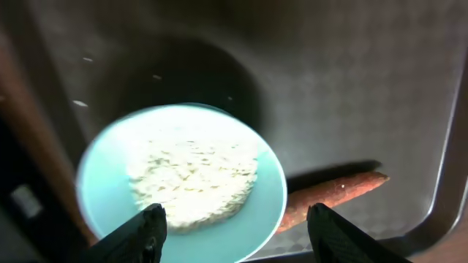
Input: Distance from the jaw tips to the small light blue bowl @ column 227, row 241 along the approach axis? I need it in cm. Roughly is fine. Answer in JSON.
Output: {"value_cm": 5}
Input: How much should the hand move in the plane at right angles to the fingers to point right at the small light blue bowl? I need it in cm. Roughly is fine. Answer in JSON. Count right and down as positive.
Output: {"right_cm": -1, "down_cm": 7}
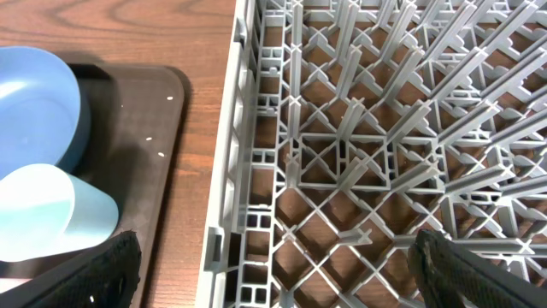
Input: Distance from the jaw tips to the brown tray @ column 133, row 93 along the approach axis? I need it in cm. Roughly is fine. Answer in JSON.
Output: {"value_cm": 27}
